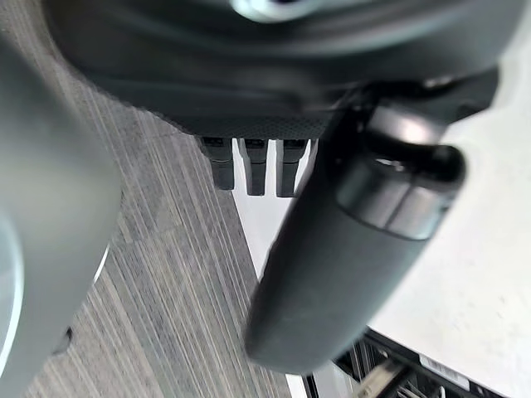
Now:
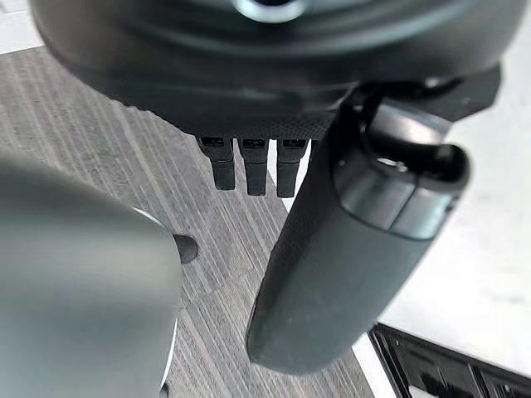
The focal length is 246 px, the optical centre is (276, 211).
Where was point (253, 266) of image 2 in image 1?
[182, 222]
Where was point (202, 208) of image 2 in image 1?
[131, 152]
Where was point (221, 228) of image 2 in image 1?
[151, 178]
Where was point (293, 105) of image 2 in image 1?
on the gripper
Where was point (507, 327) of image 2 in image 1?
hidden
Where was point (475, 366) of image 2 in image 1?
hidden
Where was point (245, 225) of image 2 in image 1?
[179, 180]
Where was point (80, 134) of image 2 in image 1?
out of view
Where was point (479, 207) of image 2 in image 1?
hidden
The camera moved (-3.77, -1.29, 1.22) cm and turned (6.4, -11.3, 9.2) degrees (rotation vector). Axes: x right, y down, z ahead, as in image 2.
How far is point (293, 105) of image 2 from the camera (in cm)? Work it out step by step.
Same point in image 1: it moves with the camera, so can't triangulate
Depth by eye ≈ 5.5 cm
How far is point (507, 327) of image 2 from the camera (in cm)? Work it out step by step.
Same point in image 1: hidden, so can't triangulate
Depth by eye ≈ 28.2 cm
